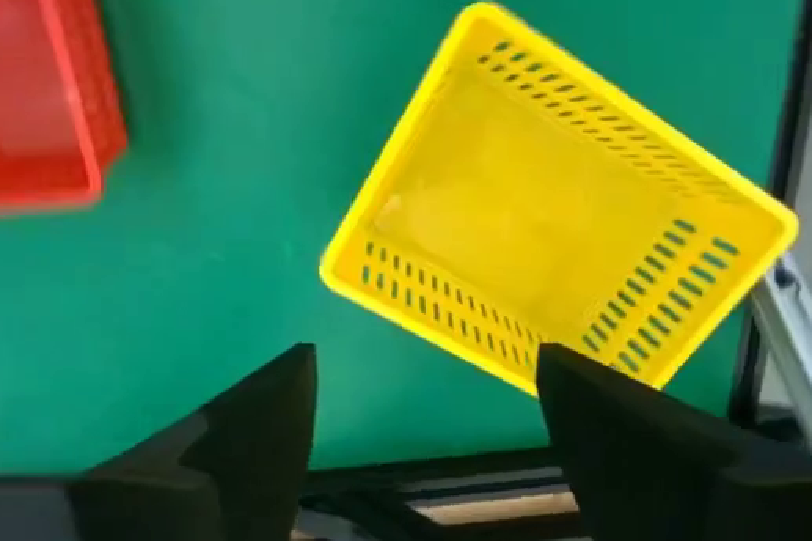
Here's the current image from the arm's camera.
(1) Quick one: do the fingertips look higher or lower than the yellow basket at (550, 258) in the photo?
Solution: Lower.
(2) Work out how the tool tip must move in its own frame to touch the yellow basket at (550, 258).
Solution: 8.2 centimeters right, 3.0 centimeters down, 17.1 centimeters forward.
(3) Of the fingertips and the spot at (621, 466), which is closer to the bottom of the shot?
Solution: The spot at (621, 466).
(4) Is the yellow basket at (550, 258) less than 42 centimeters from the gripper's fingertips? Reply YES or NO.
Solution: YES.
